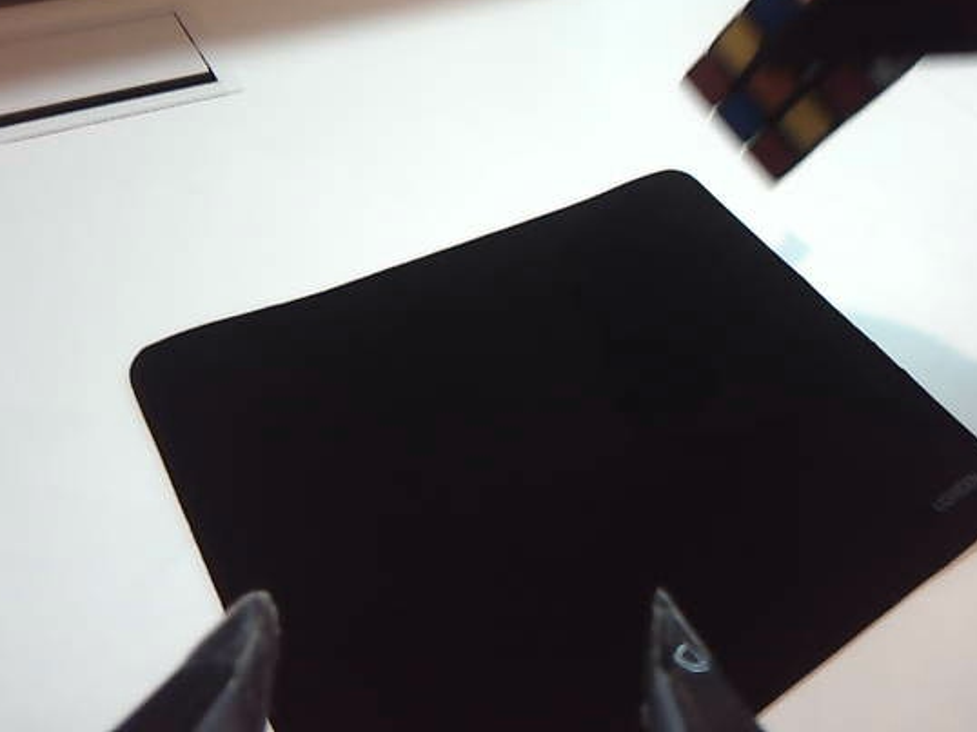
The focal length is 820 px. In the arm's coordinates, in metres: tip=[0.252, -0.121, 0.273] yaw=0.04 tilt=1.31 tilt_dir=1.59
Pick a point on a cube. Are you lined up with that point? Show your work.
Cube: at (781, 68)
Where the gripper would land if lowered vertically: below the image
Error right in the image ≈ 0.103 m
Error up in the image ≈ 0.246 m
Image right, in the arm's axes = (cos(yaw), sin(yaw)) = (cos(0.04), sin(0.04)) = (0.999, 0.040)
Image up, in the arm's axes = (-sin(yaw), cos(yaw)) = (-0.040, 0.999)
Move = error right × image right + error up × image up = 0.103 × (0.999, 0.040) + 0.246 × (-0.040, 0.999) = (0.093, 0.250) m
Target = tip + move = (0.252, -0.121) + (0.093, 0.250) = (0.345, 0.129) m
Distance to move = √(0.093² + 0.250²) = 0.267 m
Lined up (within 0.02 m)? 0.267 ≥ 0.02, so no
